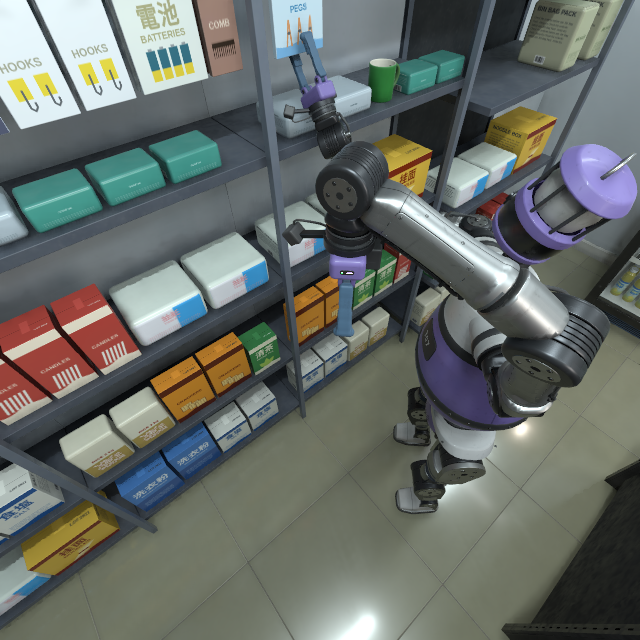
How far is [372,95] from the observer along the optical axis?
1.111 m

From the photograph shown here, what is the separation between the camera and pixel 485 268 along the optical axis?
40.6cm

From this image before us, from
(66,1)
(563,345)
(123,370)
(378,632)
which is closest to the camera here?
(563,345)

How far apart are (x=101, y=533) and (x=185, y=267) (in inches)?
47.53

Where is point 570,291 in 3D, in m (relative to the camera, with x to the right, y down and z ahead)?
(1.818, -0.207, 2.654)

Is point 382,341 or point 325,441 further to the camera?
point 382,341

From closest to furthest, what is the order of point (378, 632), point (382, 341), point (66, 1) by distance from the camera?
point (66, 1)
point (378, 632)
point (382, 341)

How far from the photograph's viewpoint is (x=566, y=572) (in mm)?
1489

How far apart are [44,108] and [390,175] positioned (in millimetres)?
1037

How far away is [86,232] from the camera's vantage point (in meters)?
0.754

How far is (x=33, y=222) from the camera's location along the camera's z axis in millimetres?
706

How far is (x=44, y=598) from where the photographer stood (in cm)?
156.4

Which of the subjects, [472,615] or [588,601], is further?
[472,615]

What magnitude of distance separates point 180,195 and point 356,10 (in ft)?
2.959

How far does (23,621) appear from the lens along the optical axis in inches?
59.70

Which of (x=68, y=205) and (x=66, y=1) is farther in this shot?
(x=68, y=205)

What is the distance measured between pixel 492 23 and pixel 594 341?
74.02 inches

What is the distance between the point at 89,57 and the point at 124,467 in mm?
1242

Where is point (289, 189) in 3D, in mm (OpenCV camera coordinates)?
(-120, -514, 1442)

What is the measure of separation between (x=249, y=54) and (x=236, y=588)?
1.994 meters

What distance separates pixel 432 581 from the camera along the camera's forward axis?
1.579 meters

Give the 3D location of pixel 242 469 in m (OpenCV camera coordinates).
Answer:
(-0.401, 0.774, 1.892)

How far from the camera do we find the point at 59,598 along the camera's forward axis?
5.129 feet
